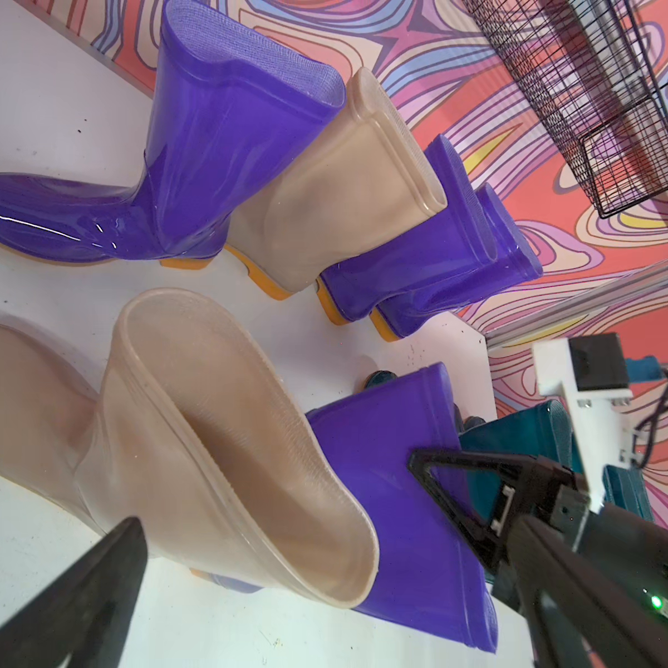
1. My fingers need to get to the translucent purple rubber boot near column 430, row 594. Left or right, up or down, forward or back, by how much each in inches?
right 3.1 inches, then down 8.2 inches, then forward 4.1 inches
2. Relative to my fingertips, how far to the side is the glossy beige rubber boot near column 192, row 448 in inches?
left 2.0 inches
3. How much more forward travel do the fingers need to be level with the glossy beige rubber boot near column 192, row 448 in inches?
approx. 1.9 inches
